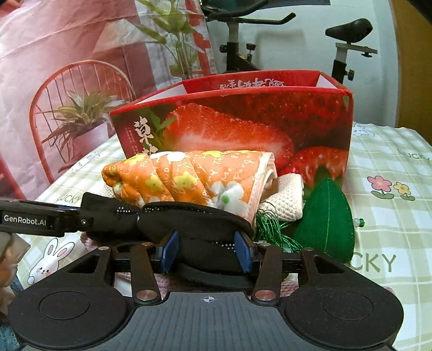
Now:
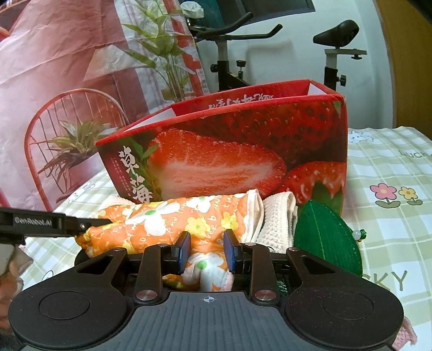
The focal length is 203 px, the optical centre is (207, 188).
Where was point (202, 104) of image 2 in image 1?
[214, 83]
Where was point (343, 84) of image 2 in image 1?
[351, 79]
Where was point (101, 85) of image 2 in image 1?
[110, 58]
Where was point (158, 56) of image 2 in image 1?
[169, 33]
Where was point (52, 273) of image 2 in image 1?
[56, 240]
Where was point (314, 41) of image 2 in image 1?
[327, 34]
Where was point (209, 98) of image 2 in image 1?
[221, 78]
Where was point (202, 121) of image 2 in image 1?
[222, 99]
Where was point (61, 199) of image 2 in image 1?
[63, 169]
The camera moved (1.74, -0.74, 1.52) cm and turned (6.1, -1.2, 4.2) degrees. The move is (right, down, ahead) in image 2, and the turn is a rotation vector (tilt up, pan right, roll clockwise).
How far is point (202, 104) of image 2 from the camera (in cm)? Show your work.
Match in image 1: (214, 83)
Lens distortion: too large to triangulate
Estimated depth ≈ 39.1 cm
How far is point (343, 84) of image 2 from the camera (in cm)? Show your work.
Match in image 1: (351, 79)
Lens distortion: too large to triangulate
Estimated depth ≈ 65.2 cm
